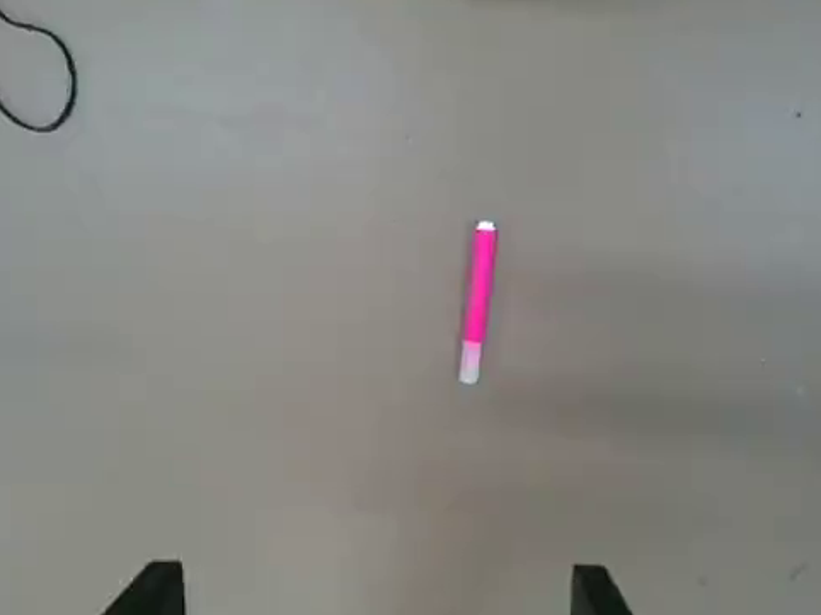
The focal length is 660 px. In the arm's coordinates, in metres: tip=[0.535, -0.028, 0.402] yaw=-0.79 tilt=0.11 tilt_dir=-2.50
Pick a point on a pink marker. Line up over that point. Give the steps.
Pink marker: at (481, 304)
Spot straight below the gripper: (422, 309)
Error right in the image ≈ 0.048 m
Error up in the image ≈ 0.006 m
Image right, in the arm's axes = (cos(yaw), sin(yaw)) = (cos(-0.79), sin(-0.79)) = (0.704, -0.710)
Image up, in the arm's axes = (-sin(yaw), cos(yaw)) = (0.710, 0.704)
Move = error right · image right + error up · image up = 0.048 · (0.704, -0.710) + 0.006 · (0.710, 0.704) = (0.038, -0.030) m
Goal = tip + move = (0.535, -0.028) + (0.038, -0.030) = (0.573, -0.058) m
Length of the move = √(0.038² + (-0.030)²) = 0.048 m
Lined up before moving (within 0.02 m)? 0.048 ≥ 0.02, so no
